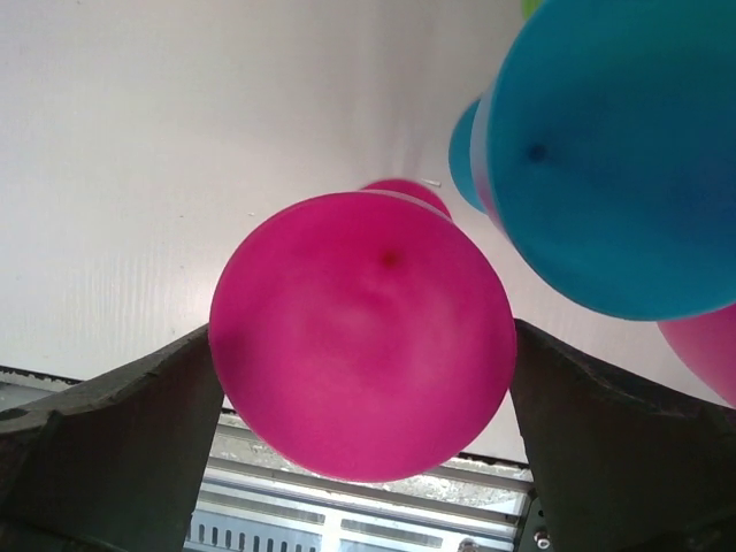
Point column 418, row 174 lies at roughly 26.9 centimetres from the camera.
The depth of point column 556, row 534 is 10.9 centimetres.
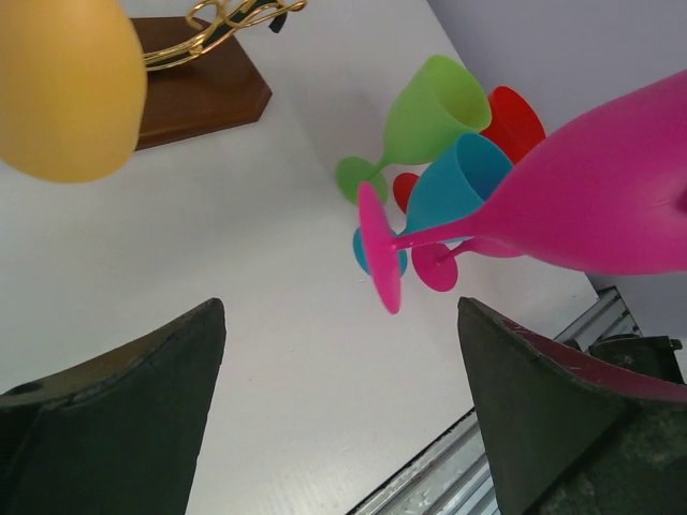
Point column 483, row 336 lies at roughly 12.2 centimetres from the camera.
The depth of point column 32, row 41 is 17.5 centimetres.
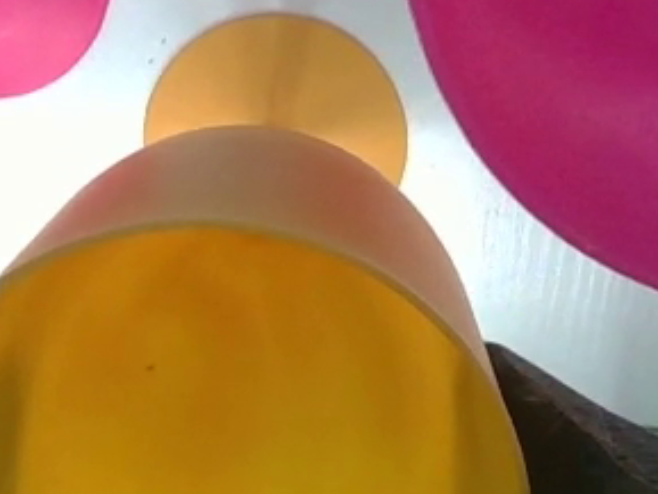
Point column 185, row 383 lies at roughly 16.7 centimetres from the camera.
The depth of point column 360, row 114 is 25.0 centimetres.
